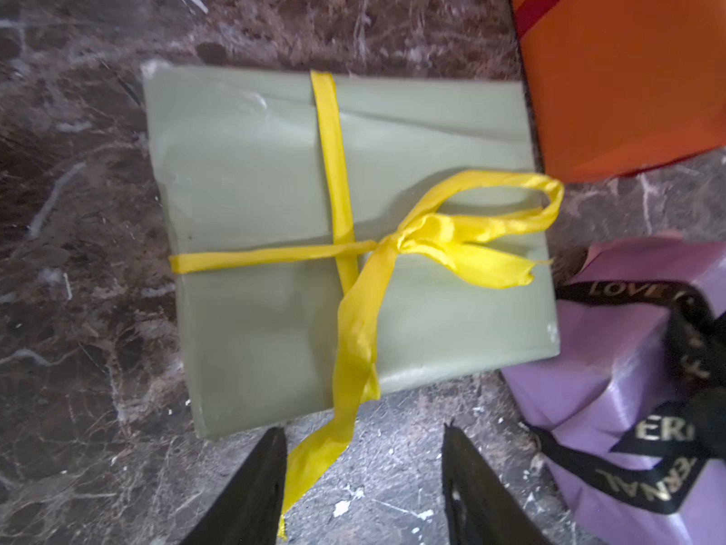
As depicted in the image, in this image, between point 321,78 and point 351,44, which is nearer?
point 321,78

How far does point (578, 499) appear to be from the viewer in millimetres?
201

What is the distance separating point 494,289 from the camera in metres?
0.147

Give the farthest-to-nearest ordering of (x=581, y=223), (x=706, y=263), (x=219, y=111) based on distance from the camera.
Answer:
(x=581, y=223) > (x=706, y=263) > (x=219, y=111)

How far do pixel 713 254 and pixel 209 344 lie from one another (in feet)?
0.867

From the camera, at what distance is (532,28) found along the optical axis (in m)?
0.228

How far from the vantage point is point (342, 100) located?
0.130 metres

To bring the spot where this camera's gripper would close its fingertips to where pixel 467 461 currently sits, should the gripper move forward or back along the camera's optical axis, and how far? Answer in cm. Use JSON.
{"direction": "back", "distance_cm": 1.8}

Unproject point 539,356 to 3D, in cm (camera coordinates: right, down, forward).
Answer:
(8.8, 3.9, 15.3)

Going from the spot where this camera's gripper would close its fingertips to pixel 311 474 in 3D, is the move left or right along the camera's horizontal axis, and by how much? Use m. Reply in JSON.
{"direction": "left", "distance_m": 0.021}

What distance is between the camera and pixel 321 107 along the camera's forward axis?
124mm

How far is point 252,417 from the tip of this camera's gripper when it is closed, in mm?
42

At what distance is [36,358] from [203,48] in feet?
0.577

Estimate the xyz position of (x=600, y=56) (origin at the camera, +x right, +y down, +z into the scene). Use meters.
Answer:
(0.148, -0.126, 0.189)

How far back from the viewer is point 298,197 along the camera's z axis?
0.122 m

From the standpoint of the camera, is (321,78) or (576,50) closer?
(321,78)

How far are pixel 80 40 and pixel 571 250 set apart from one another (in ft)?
1.121

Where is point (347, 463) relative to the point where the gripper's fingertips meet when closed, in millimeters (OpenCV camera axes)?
(-9, 57, 87)

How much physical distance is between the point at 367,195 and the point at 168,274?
0.116m

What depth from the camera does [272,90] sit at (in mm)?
123

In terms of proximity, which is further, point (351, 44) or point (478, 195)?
point (351, 44)

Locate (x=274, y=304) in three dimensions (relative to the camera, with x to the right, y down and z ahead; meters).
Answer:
(-0.034, 0.011, 0.115)

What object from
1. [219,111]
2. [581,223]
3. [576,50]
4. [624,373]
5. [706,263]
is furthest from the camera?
[581,223]

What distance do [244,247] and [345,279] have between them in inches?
1.56

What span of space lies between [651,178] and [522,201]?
0.733ft

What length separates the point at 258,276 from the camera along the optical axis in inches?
4.50

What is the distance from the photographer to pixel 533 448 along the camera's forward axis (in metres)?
0.221
